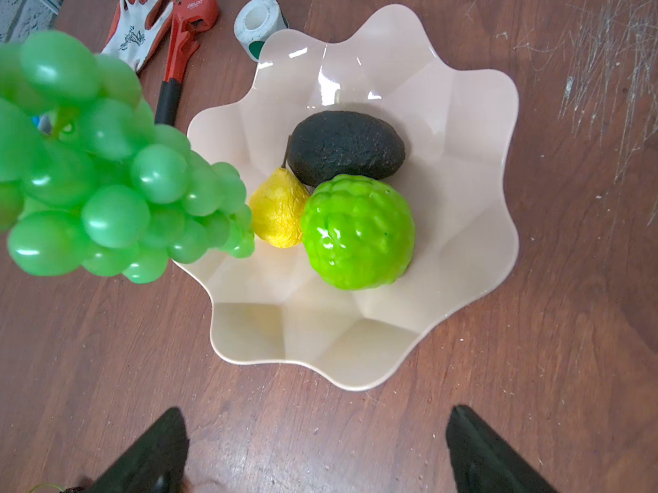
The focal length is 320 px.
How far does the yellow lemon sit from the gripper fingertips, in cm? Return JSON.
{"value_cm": 16.1}
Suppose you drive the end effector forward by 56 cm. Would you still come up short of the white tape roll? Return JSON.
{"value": false}
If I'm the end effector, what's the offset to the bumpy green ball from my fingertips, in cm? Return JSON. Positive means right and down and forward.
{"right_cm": 2.6, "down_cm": -1.0, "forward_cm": 10.8}
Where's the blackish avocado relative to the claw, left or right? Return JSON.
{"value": "right"}
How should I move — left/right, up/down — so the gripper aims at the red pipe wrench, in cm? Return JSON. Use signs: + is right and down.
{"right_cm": -15.9, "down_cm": -13.1}
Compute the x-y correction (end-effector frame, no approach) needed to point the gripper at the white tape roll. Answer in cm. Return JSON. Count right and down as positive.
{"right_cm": -6.0, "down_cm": -13.5}
